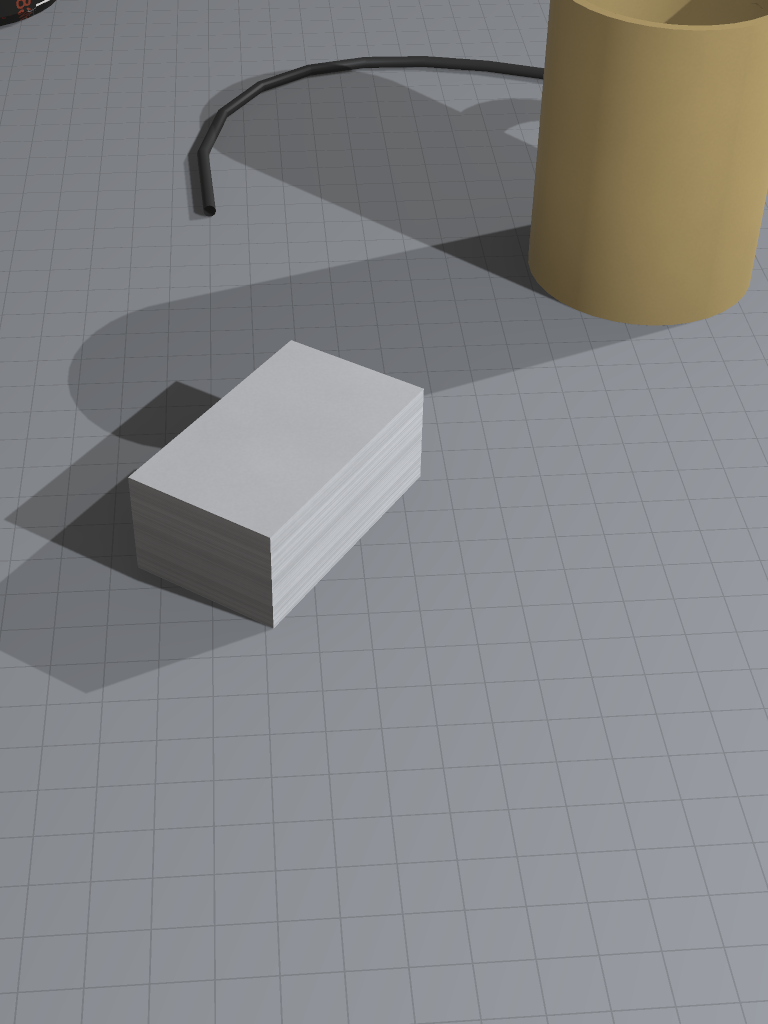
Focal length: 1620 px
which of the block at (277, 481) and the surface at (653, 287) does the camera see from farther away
Farther: the surface at (653, 287)
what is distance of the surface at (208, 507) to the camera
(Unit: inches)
Around 14.2 in.
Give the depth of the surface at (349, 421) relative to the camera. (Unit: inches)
Estimated at 15.2 in.
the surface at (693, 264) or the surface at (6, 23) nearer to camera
The surface at (693, 264) is in front.
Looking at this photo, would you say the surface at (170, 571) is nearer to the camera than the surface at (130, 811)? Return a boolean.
False
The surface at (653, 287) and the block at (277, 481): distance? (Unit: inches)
About 5.9 in, straight-line.
